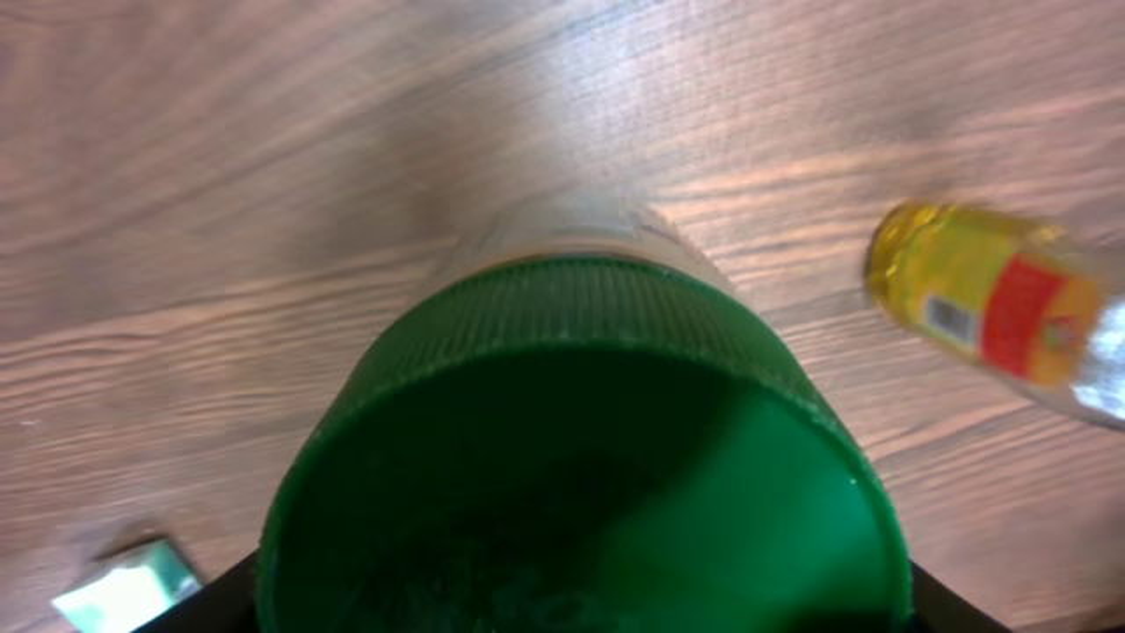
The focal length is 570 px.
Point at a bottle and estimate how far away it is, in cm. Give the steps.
Pixel: (981, 278)
Opposite edges: (980, 365), (1057, 226)
Apparent size = sqrt((1057 - 980)**2 + (365 - 226)**2) = 159 px
Real size ~ 5.9 cm
Depth = focal length * real size / apparent size = 570 * 5.9 / 159 = 21.2 cm
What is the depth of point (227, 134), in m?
0.25
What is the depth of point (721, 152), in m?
0.26
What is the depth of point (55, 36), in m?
0.23
